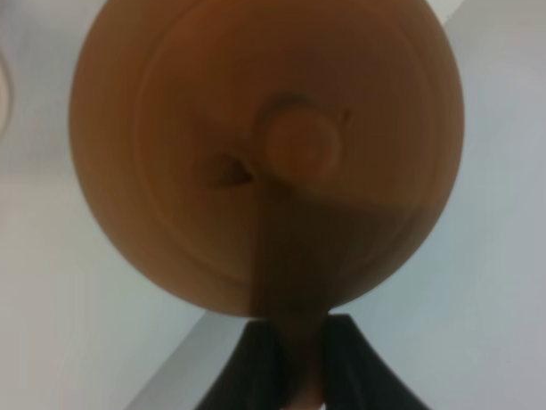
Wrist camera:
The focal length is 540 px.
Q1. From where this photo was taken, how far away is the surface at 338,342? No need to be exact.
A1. about 4 in

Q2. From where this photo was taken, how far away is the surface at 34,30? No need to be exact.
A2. about 7 in

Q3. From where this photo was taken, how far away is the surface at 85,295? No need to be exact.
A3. about 12 in

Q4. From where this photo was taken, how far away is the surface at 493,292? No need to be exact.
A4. about 16 in

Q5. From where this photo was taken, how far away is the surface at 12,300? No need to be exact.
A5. about 11 in

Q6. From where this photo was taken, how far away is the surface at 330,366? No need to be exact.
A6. about 4 in

